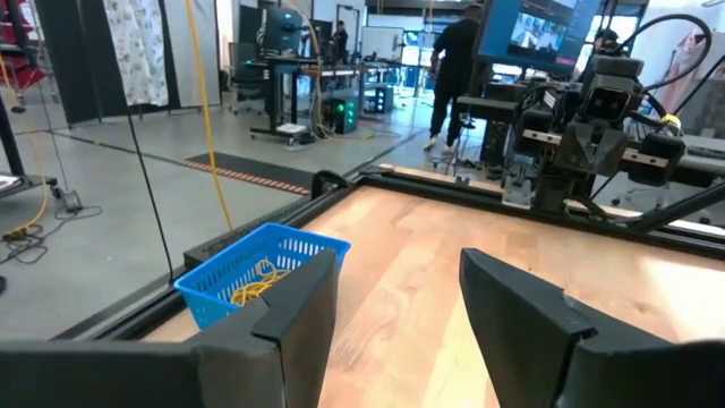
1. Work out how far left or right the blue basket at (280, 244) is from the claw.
4.5 inches to the left
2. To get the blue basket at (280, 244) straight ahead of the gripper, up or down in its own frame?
down
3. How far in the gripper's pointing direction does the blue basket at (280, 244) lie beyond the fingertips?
12.0 inches
